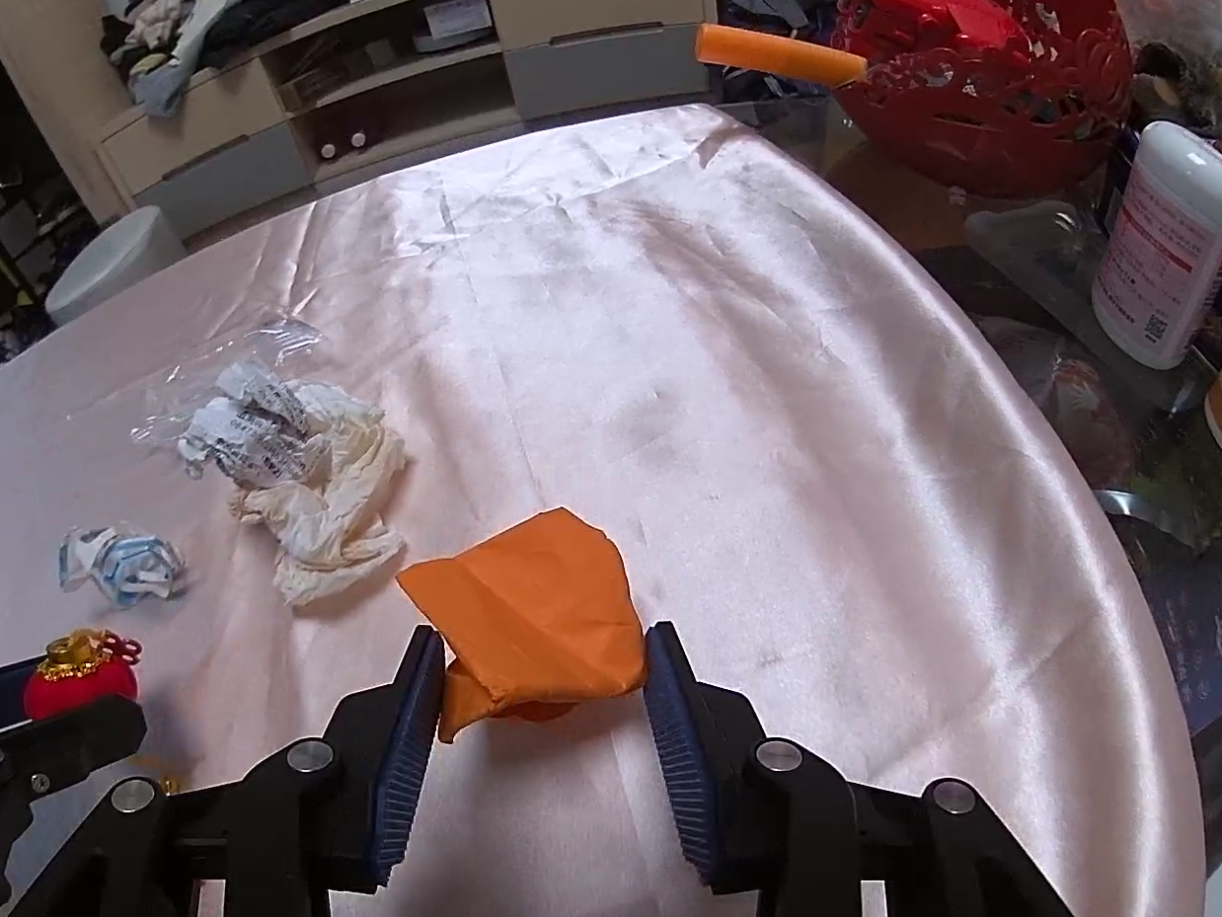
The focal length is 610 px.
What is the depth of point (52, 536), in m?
0.231
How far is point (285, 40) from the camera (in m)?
0.945
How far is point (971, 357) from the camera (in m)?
0.156
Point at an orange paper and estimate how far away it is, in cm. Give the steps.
Location: (536, 618)
Opposite edges: (449, 643), (629, 592)
Size in the image = √((629 − 449)² + (643 − 592)²) = 187 px
Actual size ≈ 3.6 cm
Distance = focal length × actual size ÷ size in the image = 610 × 3.6 ÷ 187 = 11.7 cm
